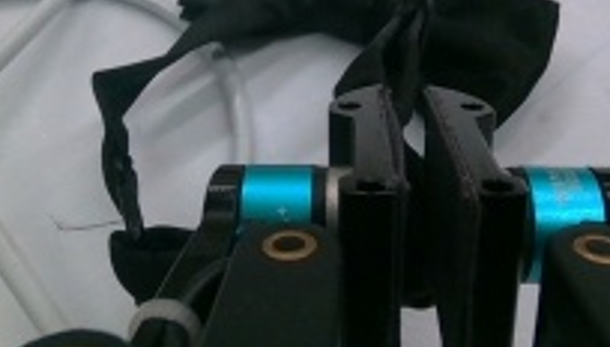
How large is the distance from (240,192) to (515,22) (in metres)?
0.104

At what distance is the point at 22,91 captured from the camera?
0.600 ft

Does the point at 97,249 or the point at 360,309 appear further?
the point at 97,249

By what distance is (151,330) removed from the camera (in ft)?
0.211

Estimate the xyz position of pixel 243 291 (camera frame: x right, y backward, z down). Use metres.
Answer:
(-0.006, -0.063, 0.011)

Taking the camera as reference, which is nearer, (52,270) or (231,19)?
(52,270)

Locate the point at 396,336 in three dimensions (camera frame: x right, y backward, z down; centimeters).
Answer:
(1.2, -8.5, 2.1)

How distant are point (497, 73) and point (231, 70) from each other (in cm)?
7.1

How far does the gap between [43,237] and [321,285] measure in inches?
4.57

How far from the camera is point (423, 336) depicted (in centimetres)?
13.8

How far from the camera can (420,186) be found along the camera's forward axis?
0.095m

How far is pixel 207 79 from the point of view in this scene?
7.03 inches

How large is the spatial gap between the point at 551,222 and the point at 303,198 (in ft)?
0.102

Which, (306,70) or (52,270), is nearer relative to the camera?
(52,270)

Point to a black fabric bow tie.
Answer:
(336, 7)

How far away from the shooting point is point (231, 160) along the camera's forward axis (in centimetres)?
16.5

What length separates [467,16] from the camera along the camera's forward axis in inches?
6.36

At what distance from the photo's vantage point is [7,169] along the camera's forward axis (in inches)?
6.72
